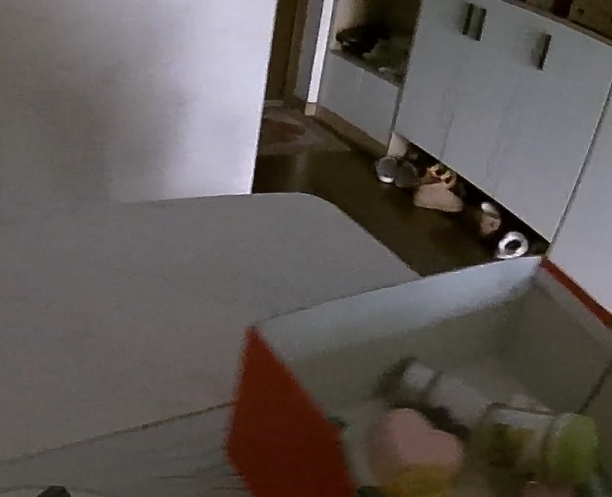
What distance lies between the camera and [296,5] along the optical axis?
3020mm

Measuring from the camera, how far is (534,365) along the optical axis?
46.6 cm

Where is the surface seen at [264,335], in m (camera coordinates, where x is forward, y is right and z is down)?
(0.313, -0.022, 0.047)

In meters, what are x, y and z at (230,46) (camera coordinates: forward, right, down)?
(1.262, -0.156, -0.464)

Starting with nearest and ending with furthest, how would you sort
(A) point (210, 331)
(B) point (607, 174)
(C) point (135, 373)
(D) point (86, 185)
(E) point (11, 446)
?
(E) point (11, 446) < (C) point (135, 373) < (A) point (210, 331) < (D) point (86, 185) < (B) point (607, 174)

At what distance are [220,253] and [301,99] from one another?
9.265ft

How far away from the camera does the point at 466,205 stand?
2.510 metres

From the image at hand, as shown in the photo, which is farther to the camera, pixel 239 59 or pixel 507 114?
pixel 507 114

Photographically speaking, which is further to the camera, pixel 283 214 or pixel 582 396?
pixel 283 214

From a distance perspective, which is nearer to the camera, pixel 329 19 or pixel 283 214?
pixel 283 214

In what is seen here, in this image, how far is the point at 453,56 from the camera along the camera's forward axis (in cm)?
235.0

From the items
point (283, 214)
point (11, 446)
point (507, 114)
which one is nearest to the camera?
point (11, 446)

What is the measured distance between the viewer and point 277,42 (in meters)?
3.095

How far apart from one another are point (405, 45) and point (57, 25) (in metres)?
2.069

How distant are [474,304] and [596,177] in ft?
5.698

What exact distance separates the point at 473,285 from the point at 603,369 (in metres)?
0.127

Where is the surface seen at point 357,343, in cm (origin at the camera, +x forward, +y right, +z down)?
(36.9, 3.4, 6.0)

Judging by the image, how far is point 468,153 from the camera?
94.05 inches

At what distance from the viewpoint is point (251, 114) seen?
4.563ft

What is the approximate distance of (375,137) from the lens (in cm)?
288.5

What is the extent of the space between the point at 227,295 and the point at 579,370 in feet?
1.000

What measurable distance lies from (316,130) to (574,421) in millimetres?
2830

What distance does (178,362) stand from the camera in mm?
418
